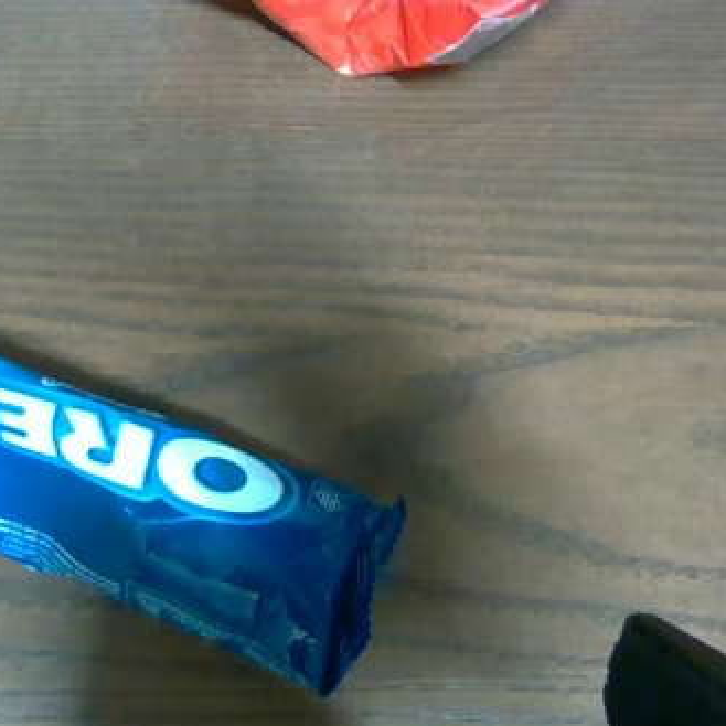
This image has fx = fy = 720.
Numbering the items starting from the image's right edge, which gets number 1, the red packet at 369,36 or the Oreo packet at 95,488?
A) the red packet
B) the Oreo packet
A)
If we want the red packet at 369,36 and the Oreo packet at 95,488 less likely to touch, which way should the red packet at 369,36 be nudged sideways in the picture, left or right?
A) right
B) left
A)
